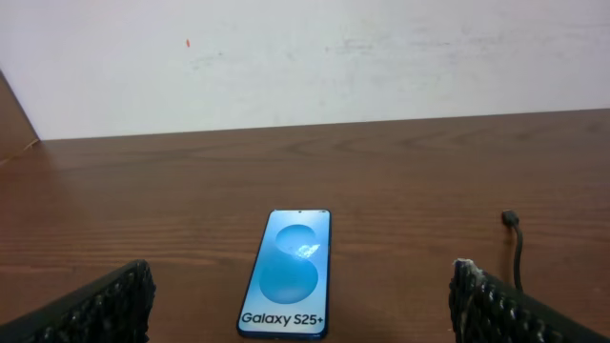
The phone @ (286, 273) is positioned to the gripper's left.
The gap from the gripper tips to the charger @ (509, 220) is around 340 mm.
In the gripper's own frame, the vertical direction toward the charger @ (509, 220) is down.
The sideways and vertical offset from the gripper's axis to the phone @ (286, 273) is 20 mm left and 147 mm down.
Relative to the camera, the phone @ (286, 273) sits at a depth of 299 mm.
